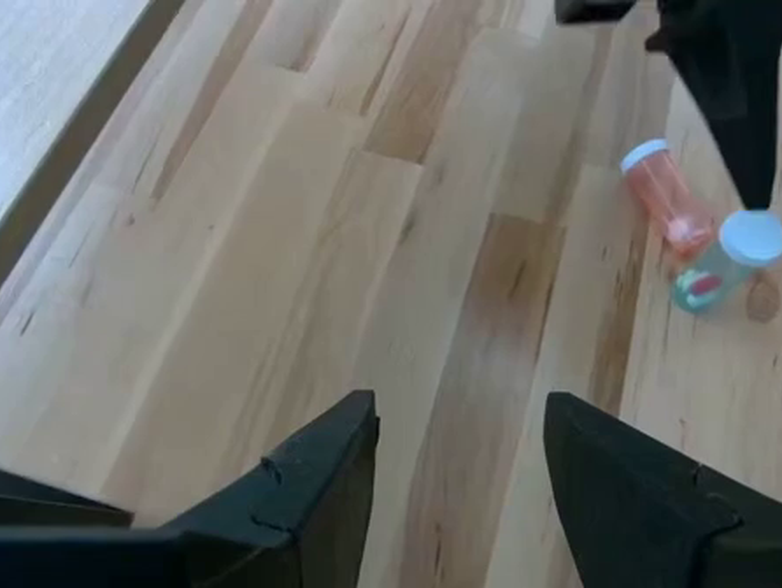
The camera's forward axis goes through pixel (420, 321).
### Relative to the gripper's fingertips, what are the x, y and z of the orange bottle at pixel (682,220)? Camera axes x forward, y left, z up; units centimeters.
(19.3, -13.1, 7.3)

